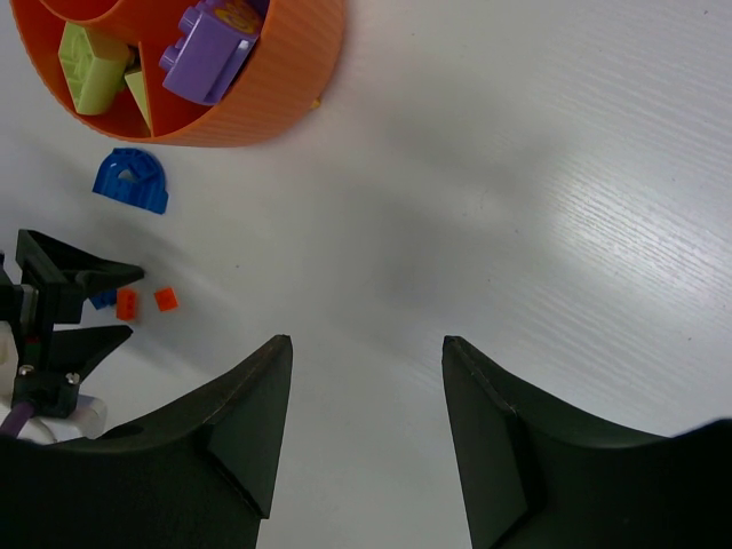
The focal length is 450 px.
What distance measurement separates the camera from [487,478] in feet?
0.30

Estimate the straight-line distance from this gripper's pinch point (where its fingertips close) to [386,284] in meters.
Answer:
0.14

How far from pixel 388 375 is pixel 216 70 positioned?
0.668 ft

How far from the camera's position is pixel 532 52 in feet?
0.77

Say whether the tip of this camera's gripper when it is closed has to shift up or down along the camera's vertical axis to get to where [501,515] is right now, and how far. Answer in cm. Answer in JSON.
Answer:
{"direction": "down", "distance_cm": 2.3}

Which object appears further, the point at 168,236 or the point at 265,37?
the point at 168,236

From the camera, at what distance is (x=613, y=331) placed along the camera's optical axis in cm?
24.8

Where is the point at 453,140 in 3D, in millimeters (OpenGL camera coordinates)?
(45, 79, -255)

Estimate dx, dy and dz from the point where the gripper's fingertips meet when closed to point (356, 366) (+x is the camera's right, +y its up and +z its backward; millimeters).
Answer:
(-9, -37, -155)

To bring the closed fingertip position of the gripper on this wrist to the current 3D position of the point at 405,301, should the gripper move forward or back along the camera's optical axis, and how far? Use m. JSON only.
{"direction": "forward", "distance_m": 0.134}

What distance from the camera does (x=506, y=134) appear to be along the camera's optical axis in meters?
0.25

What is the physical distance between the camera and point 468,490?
0.11 metres

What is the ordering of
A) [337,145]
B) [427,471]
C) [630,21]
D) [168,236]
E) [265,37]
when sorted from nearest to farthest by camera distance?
[265,37] → [630,21] → [337,145] → [427,471] → [168,236]

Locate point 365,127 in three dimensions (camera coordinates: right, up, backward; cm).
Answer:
(-0.5, 9.1, -26.9)

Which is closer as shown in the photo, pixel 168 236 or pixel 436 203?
pixel 436 203

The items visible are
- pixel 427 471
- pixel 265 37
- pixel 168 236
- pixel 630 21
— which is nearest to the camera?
pixel 265 37

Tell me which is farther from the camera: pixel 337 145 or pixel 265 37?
pixel 337 145

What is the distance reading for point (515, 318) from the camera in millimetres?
264

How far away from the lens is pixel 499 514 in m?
0.09

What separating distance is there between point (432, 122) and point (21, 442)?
0.25 metres

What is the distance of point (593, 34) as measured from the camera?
0.733 feet

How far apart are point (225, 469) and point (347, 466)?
0.854ft

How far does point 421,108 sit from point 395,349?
0.15 m

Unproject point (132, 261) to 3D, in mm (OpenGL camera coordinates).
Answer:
(-187, 14, -346)

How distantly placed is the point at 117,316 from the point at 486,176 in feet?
0.98

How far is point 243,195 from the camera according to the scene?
0.30 m
